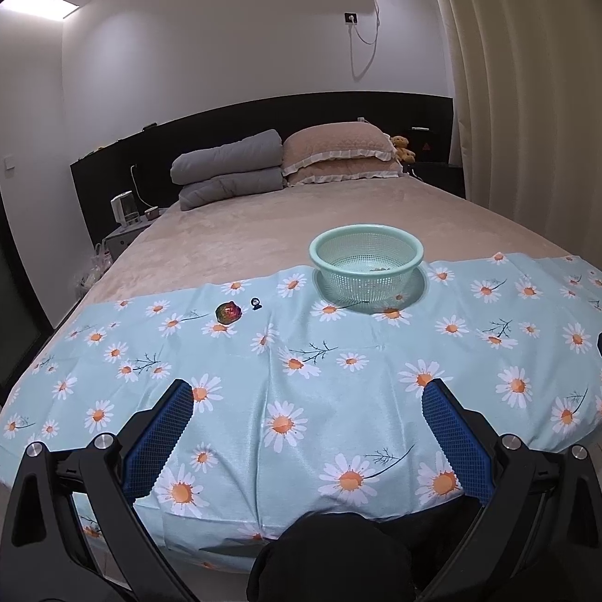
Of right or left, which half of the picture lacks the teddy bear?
left

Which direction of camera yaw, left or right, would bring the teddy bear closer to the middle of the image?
right

